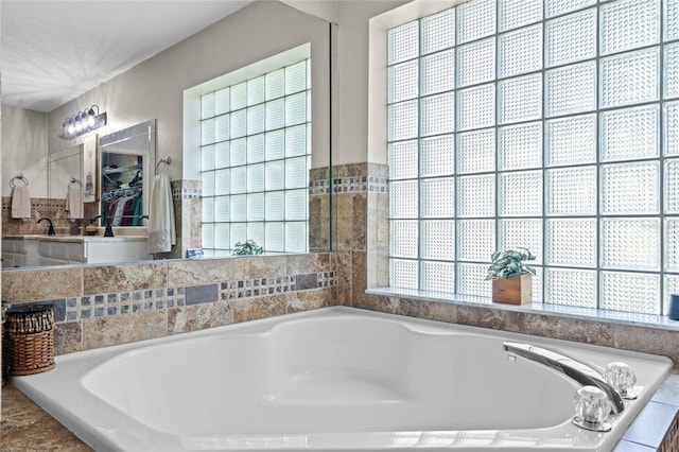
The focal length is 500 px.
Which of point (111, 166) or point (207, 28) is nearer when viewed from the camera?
point (111, 166)

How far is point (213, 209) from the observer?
216 centimetres

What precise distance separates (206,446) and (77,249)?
1.02m

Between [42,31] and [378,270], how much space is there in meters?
1.77

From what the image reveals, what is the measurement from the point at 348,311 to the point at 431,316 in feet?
1.54

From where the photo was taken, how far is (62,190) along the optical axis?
1.67 metres

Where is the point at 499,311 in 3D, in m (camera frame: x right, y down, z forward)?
(0.66, 0.35, 2.05)

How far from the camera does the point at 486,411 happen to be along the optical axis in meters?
1.86

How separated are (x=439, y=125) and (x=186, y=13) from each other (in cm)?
126

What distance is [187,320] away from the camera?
204 cm

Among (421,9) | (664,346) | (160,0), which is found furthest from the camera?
(421,9)

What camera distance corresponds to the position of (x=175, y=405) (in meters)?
1.78

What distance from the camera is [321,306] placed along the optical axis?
8.53ft

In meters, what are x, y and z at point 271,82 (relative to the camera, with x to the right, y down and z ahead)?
(-0.34, -0.72, 2.48)

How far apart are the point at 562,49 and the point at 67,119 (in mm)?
1924

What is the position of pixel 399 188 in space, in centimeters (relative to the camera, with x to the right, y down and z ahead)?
(32, -20, 263)

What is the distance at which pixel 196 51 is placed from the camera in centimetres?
210

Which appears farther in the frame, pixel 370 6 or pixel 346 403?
pixel 370 6

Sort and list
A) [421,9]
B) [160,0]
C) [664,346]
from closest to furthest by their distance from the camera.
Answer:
[664,346] → [160,0] → [421,9]

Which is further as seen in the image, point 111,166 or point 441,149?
point 441,149

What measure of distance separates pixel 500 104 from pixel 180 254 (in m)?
1.54

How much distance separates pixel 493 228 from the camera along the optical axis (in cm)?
227

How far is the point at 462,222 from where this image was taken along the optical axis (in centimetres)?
238
